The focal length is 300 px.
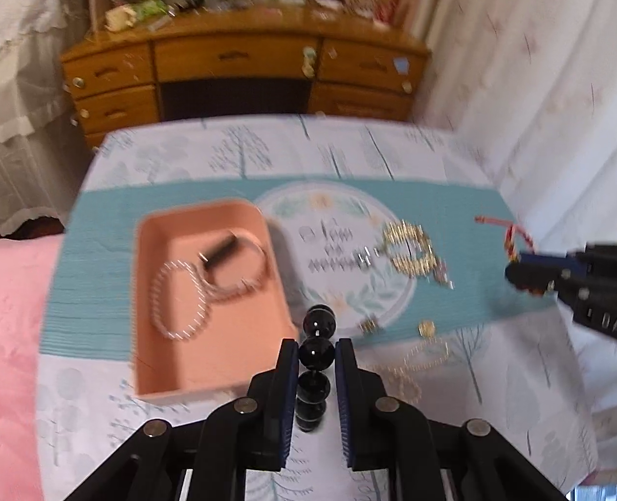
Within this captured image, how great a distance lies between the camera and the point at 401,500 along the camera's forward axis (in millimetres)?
41

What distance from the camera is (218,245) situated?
28.5 centimetres

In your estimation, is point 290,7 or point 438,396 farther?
point 290,7

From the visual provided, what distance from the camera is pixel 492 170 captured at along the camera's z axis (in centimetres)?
59.3

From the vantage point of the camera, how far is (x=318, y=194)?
0.377 metres

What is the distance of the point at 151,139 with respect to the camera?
41.3cm

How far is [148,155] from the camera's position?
1.278 feet

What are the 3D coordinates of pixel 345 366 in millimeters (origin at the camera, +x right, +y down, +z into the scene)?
(13, 39, 97)

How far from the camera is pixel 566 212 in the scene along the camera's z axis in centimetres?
39.9

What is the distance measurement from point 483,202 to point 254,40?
0.728 metres

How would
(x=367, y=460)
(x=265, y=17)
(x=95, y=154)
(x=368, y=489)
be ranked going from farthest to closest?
(x=95, y=154)
(x=265, y=17)
(x=368, y=489)
(x=367, y=460)

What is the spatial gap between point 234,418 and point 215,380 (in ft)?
0.621

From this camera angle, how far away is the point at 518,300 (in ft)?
1.060

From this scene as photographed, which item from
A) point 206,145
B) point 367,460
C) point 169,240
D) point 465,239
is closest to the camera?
point 367,460

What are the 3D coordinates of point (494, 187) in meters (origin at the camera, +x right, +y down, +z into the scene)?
(0.332, -0.118, 0.458)

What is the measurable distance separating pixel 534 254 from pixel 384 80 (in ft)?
2.802

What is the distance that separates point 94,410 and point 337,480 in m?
0.229

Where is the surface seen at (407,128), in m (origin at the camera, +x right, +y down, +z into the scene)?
(0.184, -0.232, 0.513)

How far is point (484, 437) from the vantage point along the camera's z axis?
55 mm

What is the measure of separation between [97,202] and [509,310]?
55.8 cm

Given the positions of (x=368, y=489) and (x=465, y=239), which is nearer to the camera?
(x=368, y=489)

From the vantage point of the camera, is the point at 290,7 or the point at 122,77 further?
the point at 290,7

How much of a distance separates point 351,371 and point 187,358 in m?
0.201
